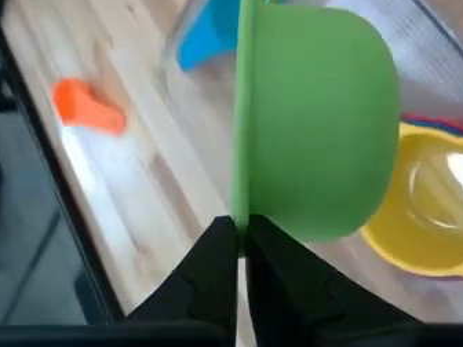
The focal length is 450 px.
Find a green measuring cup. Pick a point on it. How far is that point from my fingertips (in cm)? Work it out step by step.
Where the fingertips would meet: at (240, 237), depth: about 11.0 cm
Green measuring cup: at (319, 83), depth: about 10.3 cm
Forward = object depth - fingertip depth = 10.3 - 11.0 = -0.7 cm
Right of the fingertips: about 1.8 cm
Down from the fingertips: about -3.7 cm
Straight-line distance = sqrt(forward^2 + right^2 + down^2) = sqrt((-0.7)^2 + 1.8^2 + (-3.7)^2) = 4.2 cm
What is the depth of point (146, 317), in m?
0.06
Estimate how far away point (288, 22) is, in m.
0.11
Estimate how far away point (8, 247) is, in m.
3.66
